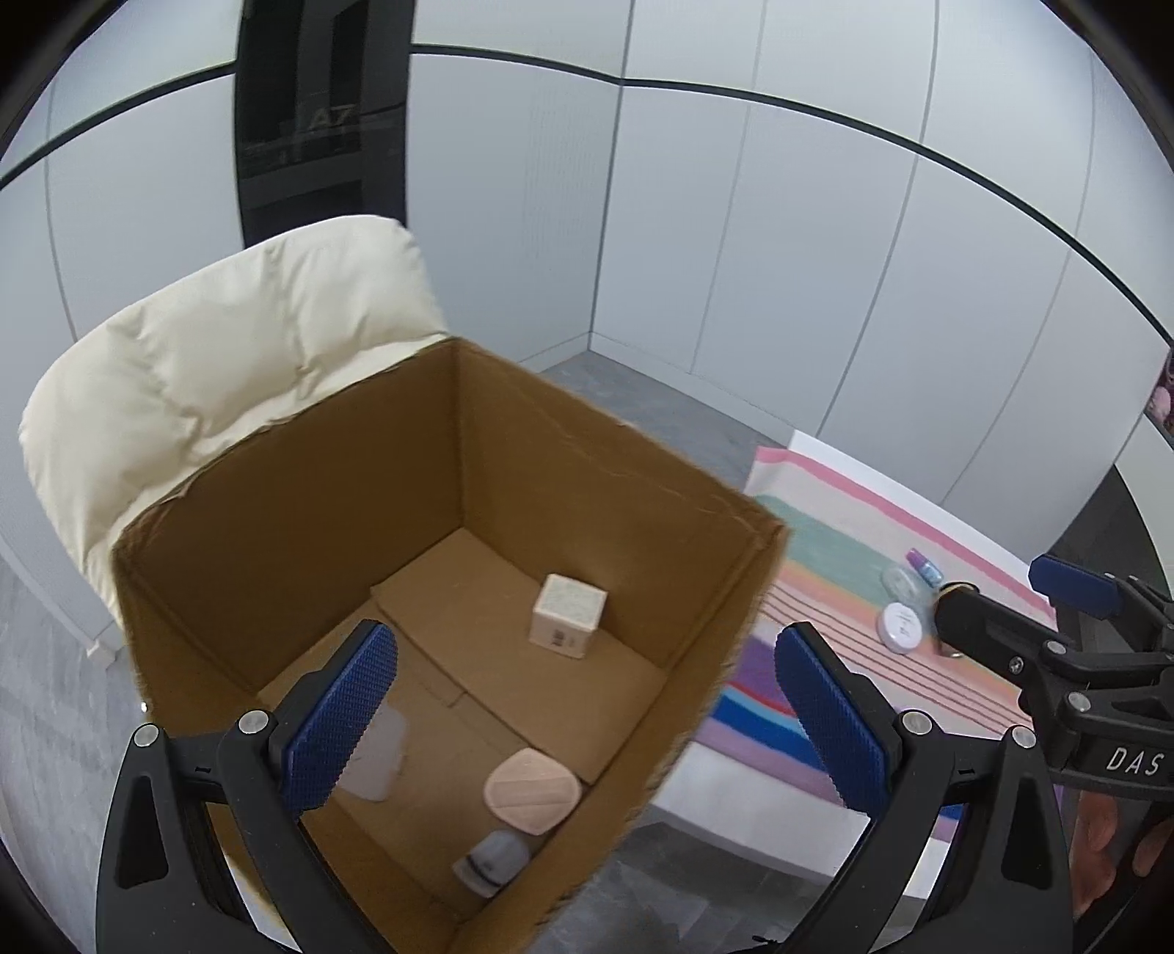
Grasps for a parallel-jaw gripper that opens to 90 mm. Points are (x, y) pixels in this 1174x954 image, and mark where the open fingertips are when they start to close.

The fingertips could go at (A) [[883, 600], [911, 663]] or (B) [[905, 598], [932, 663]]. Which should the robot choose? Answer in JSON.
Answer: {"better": "A", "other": "slips"}

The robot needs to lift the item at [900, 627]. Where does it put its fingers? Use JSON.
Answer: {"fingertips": [[877, 603], [916, 658]]}

